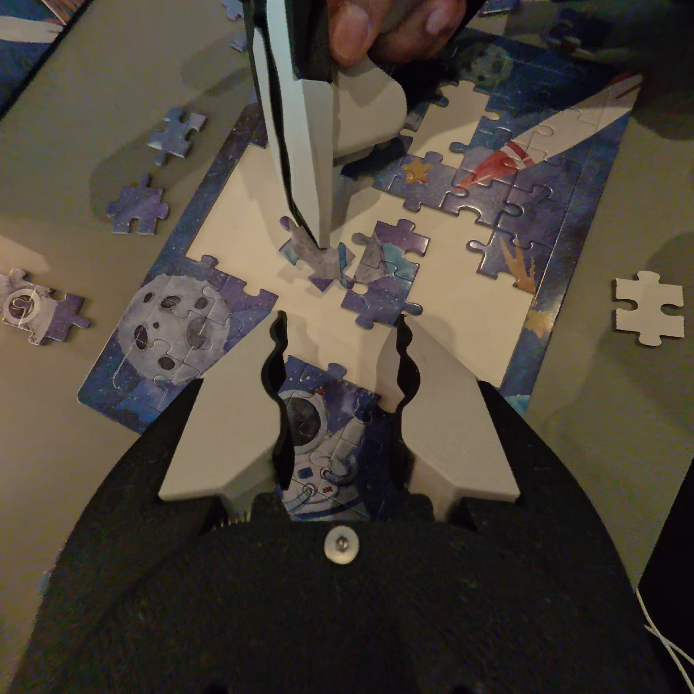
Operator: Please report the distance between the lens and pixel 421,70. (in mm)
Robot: 181
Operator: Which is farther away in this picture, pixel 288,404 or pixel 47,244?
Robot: pixel 47,244
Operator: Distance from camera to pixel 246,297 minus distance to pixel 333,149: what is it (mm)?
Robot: 32
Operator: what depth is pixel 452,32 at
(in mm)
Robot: 143
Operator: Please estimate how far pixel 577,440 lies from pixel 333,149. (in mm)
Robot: 177
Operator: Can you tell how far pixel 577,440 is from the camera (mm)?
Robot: 139
